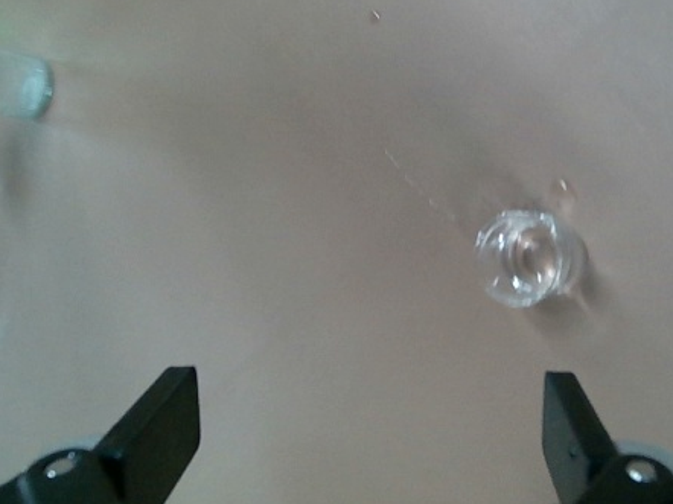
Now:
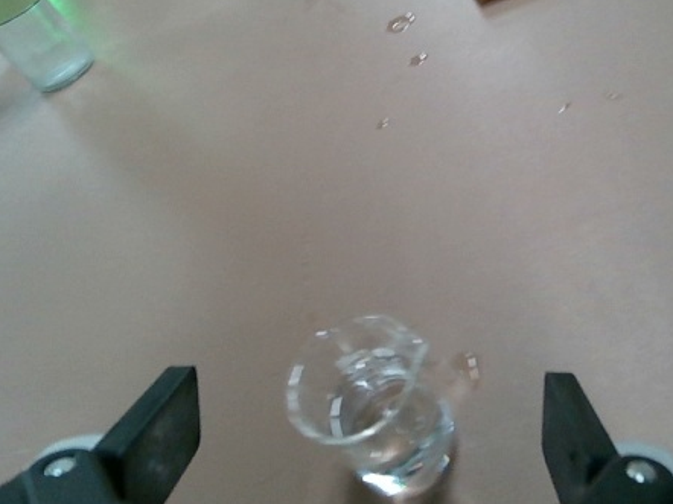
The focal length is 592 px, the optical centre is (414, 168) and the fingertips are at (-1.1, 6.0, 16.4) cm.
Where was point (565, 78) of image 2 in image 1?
out of view
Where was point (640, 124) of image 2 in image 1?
out of view
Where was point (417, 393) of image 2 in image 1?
[548, 230]
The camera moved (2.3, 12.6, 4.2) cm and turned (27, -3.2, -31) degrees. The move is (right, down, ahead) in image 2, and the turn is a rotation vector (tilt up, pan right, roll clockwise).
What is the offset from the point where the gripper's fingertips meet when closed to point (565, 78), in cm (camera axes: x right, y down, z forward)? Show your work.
In image 1: out of view, so can't triangulate
Depth by eye ≈ 37.4 cm
Right of the camera = (x - centre x) * depth / focal length = (565 - 414) * 37.4 / 592 = 9.5 cm
Down from the camera = (y - centre y) * depth / focal length = (78 - 168) * 37.4 / 592 = -5.7 cm
From the fingertips = (right, down, depth) - fingertips = (9.5, -5.7, 37.4) - (-1.1, 6.0, 16.4) = (10.6, -11.7, 21.0) cm
Between the fingers? no
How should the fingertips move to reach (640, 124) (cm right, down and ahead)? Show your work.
In image 1: out of view, so can't triangulate
Depth by eye ≈ 32.5 cm
Right of the camera = (x - centre x) * depth / focal length = (640 - 414) * 32.5 / 592 = 12.4 cm
Down from the camera = (y - centre y) * depth / focal length = (124 - 168) * 32.5 / 592 = -2.4 cm
From the fingertips = (right, down, depth) - fingertips = (12.4, -2.4, 32.5) - (-1.1, 6.0, 16.4) = (13.5, -8.4, 16.1) cm
Between the fingers? no
